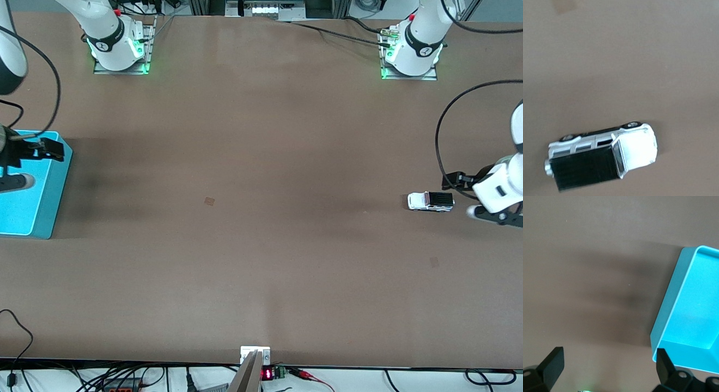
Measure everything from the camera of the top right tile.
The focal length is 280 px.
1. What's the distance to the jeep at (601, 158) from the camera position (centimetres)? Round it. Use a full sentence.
The camera is separated from the jeep at (601, 158) by 31 centimetres.
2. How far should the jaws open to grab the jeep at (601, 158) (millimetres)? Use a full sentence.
To fit around the jeep at (601, 158), the fingers should spread 63 millimetres.
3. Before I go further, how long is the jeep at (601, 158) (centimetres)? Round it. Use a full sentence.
The real-world length of the jeep at (601, 158) comes to approximately 13 centimetres.
